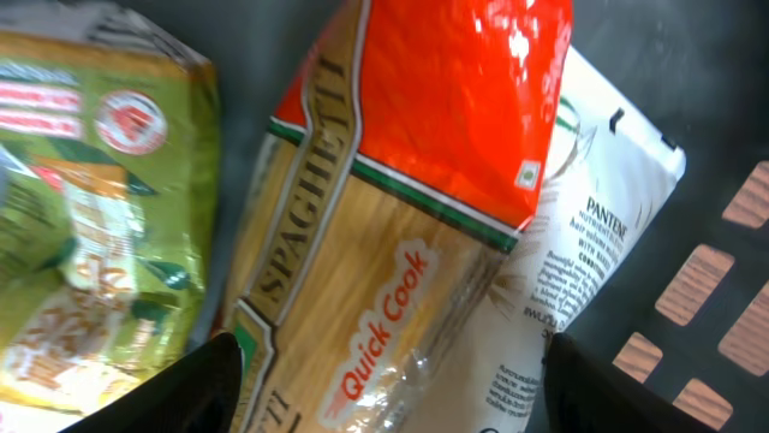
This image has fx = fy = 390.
Q: To close up the packing gap between the gripper and the green packet at (x=111, y=102), which direction should the green packet at (x=111, y=102) be pushed, as seen from the camera, right or left?
A: Right.
Q: With a horizontal ruler's zero at the left edge of the photo, which has the larger reading, the green packet at (x=111, y=102) or the long packet at (x=391, y=209)?
A: The long packet.
Q: If the photo were flipped upside down, which of the long packet at (x=391, y=209) or the green packet at (x=111, y=102) would end up nearer the bottom edge?
A: The green packet.
